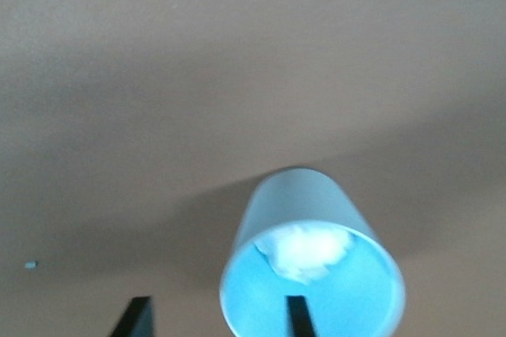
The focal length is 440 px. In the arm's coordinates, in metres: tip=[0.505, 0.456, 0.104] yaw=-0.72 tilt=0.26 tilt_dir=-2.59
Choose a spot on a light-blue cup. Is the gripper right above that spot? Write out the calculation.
Light-blue cup: at (299, 221)
Going straight down, the gripper lands at: (225, 285)
Error right in the picture ~ 0.030 m
Error up in the picture ~ 0.026 m
Picture right, in the arm's axes = (cos(yaw), sin(yaw)) = (cos(-0.72), sin(-0.72)) = (0.752, -0.659)
Picture up, in the arm's axes = (-sin(yaw), cos(yaw)) = (0.659, 0.752)
Move = error right * picture right + error up * picture up = 0.030 * (0.752, -0.659) + 0.026 * (0.659, 0.752) = (0.040, 0.000) m
New position = tip + move = (0.505, 0.456) + (0.040, 0.000) = (0.545, 0.456) m
Distance to move = sqrt(0.040**2 + 0.000**2) = 0.040 m
Lined up (within 0.02 m)? 0.040 >= 0.02, so no
